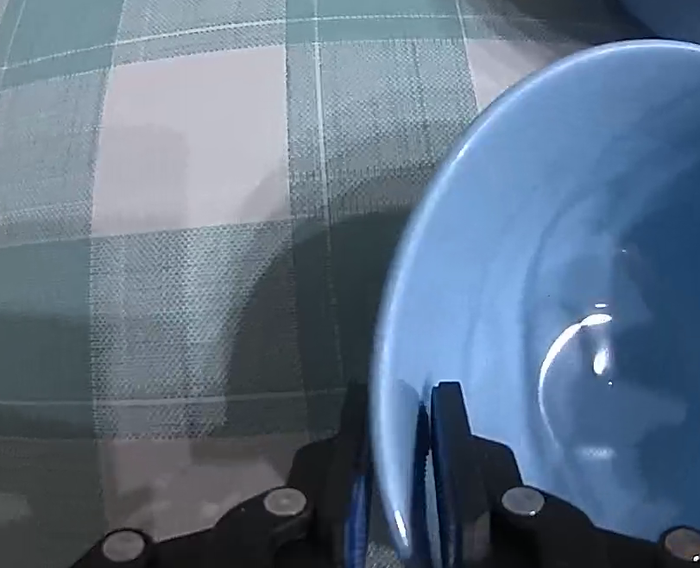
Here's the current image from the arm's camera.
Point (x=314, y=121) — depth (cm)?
19.1 cm
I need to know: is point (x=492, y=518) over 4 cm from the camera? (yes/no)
yes
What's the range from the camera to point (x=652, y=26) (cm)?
18.5 cm
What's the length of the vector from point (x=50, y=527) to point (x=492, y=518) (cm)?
16.6 cm
